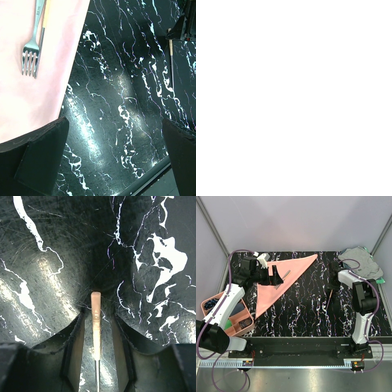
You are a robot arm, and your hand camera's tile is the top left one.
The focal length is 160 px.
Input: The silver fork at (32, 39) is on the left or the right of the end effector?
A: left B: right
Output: A
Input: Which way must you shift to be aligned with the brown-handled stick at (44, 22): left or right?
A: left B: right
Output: A
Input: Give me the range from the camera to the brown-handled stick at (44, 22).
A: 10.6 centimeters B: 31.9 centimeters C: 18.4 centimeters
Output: B
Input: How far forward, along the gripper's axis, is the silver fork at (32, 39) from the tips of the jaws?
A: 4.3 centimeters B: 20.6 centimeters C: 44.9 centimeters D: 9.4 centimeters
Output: B
